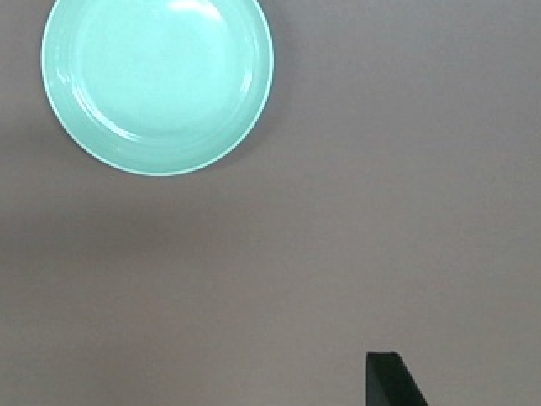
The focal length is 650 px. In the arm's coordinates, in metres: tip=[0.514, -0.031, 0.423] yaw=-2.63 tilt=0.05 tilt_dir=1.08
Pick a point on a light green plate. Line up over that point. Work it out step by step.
Light green plate: at (155, 42)
Spot straight below the gripper: (222, 129)
Gap right in the image ≈ -0.058 m
Gap up in the image ≈ 0.076 m
Image right, in the arm's axes = (cos(yaw), sin(yaw)) = (cos(-2.63), sin(-2.63)) = (-0.872, -0.490)
Image up, in the arm's axes = (-sin(yaw), cos(yaw)) = (0.490, -0.872)
Move = gap right * image right + gap up * image up = -0.058 * (-0.872, -0.490) + 0.076 * (0.490, -0.872) = (0.088, -0.038) m
New position = tip + move = (0.514, -0.031) + (0.088, -0.038) = (0.602, -0.069) m
Length of the move = sqrt(0.088^2 + (-0.038)^2) = 0.096 m
Lined up already (within 0.02 m)? 0.096 >= 0.02, so no
